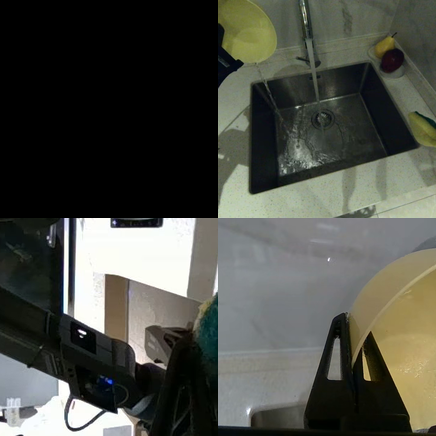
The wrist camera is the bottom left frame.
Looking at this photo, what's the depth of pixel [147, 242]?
It's 87.2 cm away.

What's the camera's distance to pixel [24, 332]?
Pixel [24, 332] sits about 56.6 cm away.

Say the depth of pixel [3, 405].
Estimated at 194.4 cm.

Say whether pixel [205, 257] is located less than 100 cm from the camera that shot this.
Yes.

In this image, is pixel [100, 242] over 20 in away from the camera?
Yes.

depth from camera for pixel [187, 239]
I'd estimate 69.9 cm.

